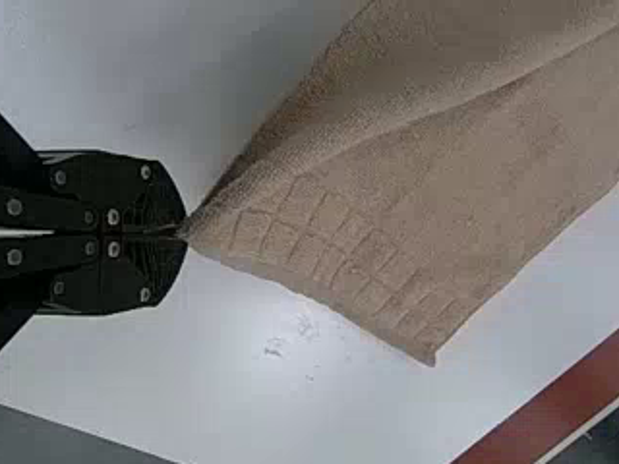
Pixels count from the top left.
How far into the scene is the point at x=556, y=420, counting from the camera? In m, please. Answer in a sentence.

In camera coordinates, the point at x=556, y=420 has a depth of 2.252 m.

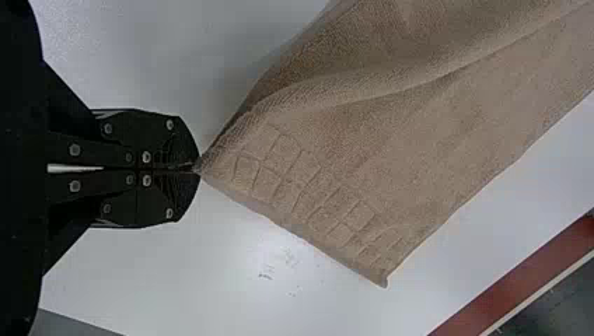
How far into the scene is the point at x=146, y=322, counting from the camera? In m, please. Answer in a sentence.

In camera coordinates, the point at x=146, y=322 has a depth of 0.309 m.

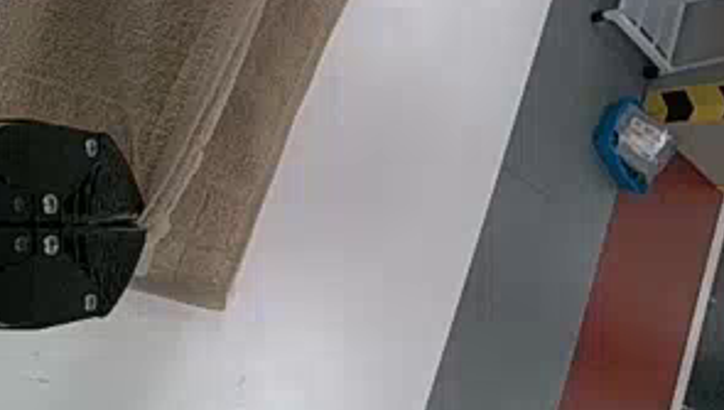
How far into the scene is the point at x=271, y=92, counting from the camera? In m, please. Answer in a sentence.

In camera coordinates, the point at x=271, y=92 has a depth of 0.312 m.

